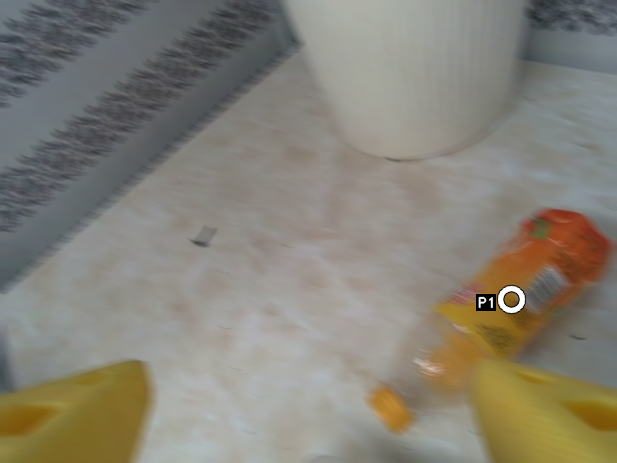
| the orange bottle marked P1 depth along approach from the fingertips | 142 millimetres. |
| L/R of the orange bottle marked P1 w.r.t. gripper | Right. |
